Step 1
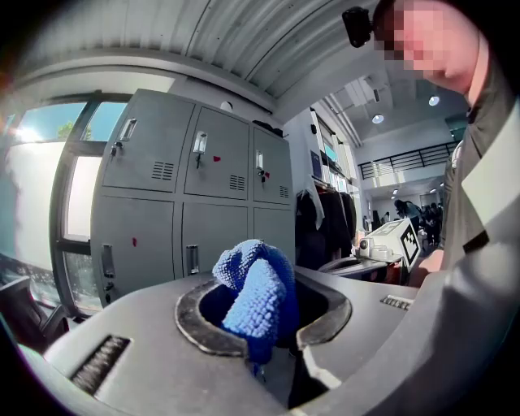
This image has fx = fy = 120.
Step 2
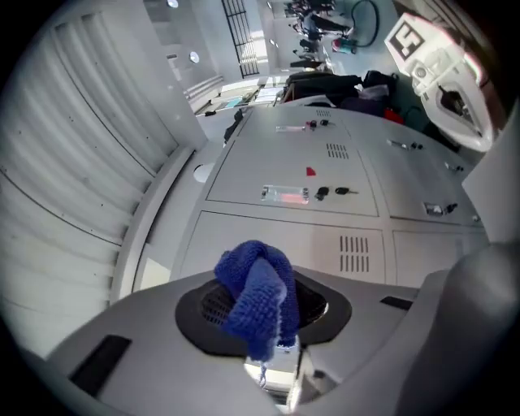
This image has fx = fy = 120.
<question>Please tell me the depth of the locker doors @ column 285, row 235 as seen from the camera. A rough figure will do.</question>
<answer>Roughly 23 centimetres from the viewpoint.</answer>
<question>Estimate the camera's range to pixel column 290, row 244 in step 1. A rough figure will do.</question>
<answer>The camera is 68 centimetres from pixel column 290, row 244 in step 1.</answer>
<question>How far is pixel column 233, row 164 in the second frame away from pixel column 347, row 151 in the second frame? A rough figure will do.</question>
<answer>About 35 centimetres.</answer>
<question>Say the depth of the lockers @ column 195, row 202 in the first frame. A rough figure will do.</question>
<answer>Around 41 centimetres.</answer>
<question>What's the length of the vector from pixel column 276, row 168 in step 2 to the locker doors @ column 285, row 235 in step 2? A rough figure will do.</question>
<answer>I'd say 18 centimetres.</answer>
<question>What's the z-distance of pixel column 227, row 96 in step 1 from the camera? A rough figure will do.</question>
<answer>Somewhere near 103 centimetres.</answer>
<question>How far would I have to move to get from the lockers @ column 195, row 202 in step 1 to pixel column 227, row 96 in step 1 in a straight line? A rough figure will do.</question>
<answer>Looks like 133 centimetres.</answer>
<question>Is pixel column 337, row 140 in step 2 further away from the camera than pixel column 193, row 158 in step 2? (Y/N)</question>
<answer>N</answer>
